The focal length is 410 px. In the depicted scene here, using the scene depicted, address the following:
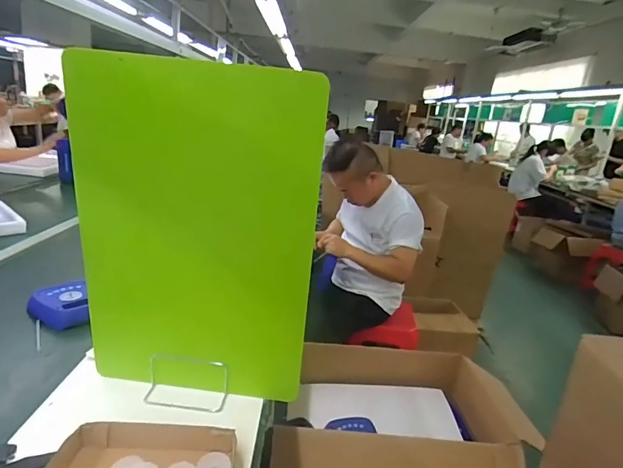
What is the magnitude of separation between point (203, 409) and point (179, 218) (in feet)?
1.207

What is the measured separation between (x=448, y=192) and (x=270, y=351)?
180.7 centimetres

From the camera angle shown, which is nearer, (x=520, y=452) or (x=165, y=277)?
(x=165, y=277)

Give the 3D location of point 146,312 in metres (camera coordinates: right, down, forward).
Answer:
(-0.297, 0.141, 0.737)

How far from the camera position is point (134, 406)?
742 millimetres

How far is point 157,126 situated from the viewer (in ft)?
2.066

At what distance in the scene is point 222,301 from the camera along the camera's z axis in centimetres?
72.6

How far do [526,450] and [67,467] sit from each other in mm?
1035

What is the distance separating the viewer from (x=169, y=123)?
24.88 inches

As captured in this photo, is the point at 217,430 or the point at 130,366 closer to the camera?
the point at 217,430

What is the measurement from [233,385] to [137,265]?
289 mm

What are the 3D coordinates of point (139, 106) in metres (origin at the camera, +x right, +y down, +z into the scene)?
(-0.259, -0.192, 0.614)

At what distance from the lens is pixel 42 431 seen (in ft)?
2.181

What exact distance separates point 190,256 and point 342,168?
827 mm

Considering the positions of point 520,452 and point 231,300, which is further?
point 520,452

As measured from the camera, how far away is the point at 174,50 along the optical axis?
2309 millimetres

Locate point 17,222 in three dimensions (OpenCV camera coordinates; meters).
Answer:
(-1.047, -0.039, 1.455)

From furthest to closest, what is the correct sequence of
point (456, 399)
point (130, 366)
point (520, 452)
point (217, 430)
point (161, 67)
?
point (456, 399) → point (520, 452) → point (130, 366) → point (217, 430) → point (161, 67)

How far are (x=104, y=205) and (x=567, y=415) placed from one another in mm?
958

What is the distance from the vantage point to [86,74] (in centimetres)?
59.0

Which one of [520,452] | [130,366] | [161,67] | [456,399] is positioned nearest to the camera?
[161,67]

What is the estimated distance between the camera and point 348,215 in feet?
5.416

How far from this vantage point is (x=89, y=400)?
735mm
